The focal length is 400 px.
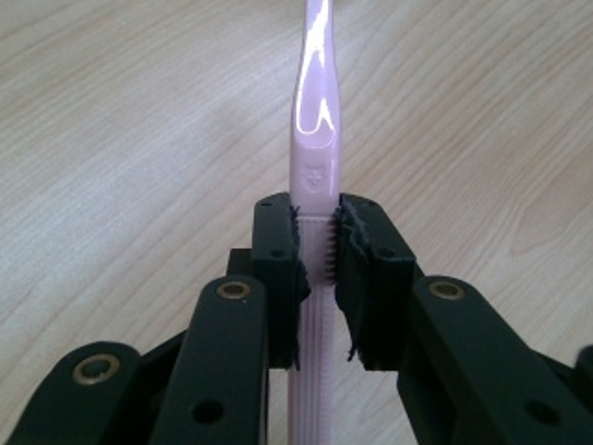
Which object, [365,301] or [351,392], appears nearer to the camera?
[365,301]

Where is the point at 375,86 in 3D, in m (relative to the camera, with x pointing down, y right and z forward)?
(-0.065, 0.037, 0.193)

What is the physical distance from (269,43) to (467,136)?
107 mm

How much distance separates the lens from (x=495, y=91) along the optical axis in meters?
0.21

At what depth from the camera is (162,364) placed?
6.8cm

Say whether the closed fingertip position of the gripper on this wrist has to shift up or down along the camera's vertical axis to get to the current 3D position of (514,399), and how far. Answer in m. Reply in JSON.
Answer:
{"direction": "down", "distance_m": 0.020}

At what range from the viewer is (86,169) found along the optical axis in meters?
0.16

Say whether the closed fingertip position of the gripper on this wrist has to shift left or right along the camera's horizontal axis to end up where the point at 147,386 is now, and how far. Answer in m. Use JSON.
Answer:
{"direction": "left", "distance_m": 0.028}

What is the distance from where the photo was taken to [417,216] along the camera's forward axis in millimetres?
192

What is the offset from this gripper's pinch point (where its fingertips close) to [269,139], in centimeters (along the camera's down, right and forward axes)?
(-3.8, -1.6, 6.5)

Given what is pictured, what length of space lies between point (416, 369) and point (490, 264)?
0.467ft

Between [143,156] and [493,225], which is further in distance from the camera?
[493,225]

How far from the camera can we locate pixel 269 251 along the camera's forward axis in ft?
0.26

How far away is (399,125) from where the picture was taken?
0.20 meters

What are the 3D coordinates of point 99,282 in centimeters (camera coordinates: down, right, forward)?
(2.4, -7.7, 15.3)

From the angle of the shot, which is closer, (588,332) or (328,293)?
(328,293)

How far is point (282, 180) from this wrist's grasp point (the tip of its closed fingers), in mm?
68

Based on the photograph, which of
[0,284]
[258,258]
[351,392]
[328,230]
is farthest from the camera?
[351,392]

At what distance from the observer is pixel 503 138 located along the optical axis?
8.24 inches

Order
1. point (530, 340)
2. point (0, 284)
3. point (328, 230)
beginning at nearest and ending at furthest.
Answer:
point (328, 230) < point (0, 284) < point (530, 340)

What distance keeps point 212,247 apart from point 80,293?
5.4 cm

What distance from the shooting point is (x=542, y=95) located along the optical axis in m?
0.22

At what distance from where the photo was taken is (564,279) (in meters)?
0.21

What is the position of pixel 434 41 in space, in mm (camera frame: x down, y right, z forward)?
(-91, 69, 205)

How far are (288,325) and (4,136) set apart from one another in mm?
142

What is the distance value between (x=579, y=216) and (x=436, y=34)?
4.72 inches

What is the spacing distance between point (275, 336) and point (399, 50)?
16.8 centimetres
